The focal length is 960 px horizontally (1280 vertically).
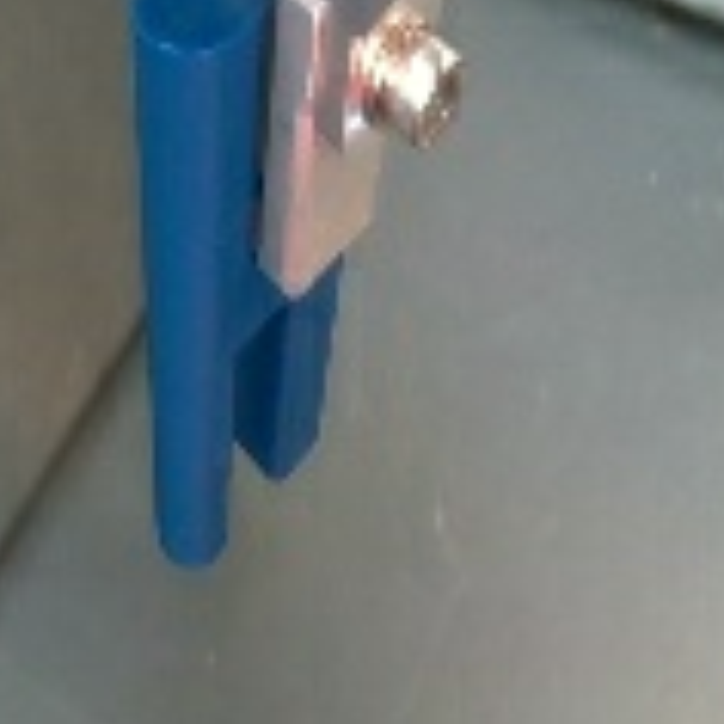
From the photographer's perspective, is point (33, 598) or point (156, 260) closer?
point (156, 260)

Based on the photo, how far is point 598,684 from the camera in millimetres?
235

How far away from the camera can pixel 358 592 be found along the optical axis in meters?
0.24

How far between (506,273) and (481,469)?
0.05 metres

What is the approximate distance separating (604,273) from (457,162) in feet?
0.17

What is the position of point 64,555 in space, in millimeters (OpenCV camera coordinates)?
(-73, 36, 230)

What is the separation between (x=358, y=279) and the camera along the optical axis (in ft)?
0.92

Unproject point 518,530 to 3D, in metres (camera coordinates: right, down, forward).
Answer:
(0.038, 0.032, 0.251)

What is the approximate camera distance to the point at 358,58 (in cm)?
11.8

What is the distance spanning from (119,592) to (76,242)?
0.07 metres

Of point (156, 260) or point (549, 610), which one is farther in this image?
point (549, 610)

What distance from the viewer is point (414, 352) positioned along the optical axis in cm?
27.2

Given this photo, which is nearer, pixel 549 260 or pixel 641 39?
pixel 549 260

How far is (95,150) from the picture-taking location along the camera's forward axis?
24.8 centimetres

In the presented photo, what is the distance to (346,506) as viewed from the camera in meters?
0.25

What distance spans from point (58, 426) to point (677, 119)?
0.21 meters

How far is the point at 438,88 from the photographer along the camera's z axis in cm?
11.8

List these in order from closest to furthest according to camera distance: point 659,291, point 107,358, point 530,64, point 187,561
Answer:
point 187,561 → point 107,358 → point 659,291 → point 530,64

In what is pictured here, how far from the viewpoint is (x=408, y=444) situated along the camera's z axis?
0.26 m

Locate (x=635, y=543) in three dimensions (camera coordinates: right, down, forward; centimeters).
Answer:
(6.7, 3.4, 25.4)

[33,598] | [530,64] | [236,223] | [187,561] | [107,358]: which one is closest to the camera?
[236,223]

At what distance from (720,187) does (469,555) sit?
5.22 inches

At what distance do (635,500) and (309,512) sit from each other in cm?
8.3
